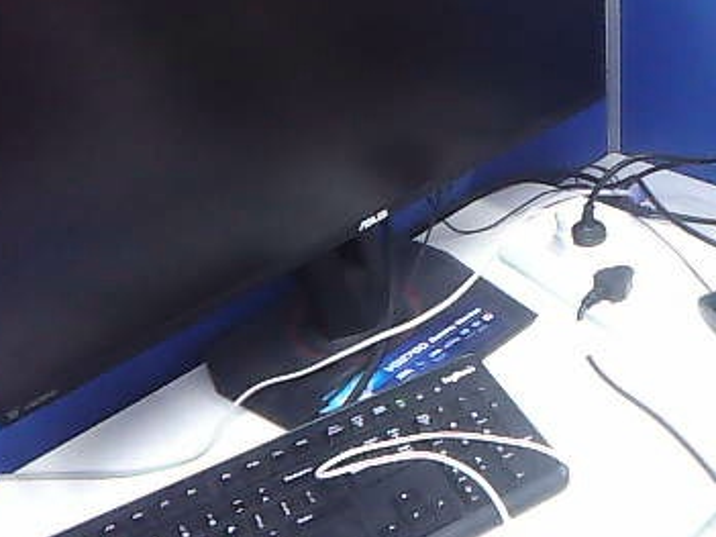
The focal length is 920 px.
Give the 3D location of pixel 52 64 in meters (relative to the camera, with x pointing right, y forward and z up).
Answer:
(-0.174, 0.555, 0.118)

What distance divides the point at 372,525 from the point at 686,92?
0.666 m

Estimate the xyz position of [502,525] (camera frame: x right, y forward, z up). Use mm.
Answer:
(104, 669, -184)

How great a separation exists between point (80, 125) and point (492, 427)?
0.367 metres

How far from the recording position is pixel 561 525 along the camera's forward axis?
0.660m

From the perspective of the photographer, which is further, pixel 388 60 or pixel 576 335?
pixel 576 335

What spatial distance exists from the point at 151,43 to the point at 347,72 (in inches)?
6.02

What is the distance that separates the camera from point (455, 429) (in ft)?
2.353

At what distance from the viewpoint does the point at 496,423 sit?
72.0 cm

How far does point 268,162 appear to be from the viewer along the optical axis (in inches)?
26.63

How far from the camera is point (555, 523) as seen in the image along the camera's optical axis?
2.174 ft

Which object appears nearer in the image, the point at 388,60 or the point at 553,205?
the point at 388,60

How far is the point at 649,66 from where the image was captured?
107.8cm

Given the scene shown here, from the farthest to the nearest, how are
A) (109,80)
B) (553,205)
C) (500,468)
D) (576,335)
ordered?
(553,205)
(576,335)
(500,468)
(109,80)

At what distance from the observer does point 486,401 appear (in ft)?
2.424

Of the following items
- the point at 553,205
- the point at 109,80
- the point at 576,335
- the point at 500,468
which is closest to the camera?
the point at 109,80

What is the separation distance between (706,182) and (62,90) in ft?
2.595

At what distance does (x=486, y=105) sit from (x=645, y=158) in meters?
0.392

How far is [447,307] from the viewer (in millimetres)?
873

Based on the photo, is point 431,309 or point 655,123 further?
point 655,123

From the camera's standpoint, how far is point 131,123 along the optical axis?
602 mm

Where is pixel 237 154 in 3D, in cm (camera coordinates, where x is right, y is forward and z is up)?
(-8.3, 65.8, 8.0)

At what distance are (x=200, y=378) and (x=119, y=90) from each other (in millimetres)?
340
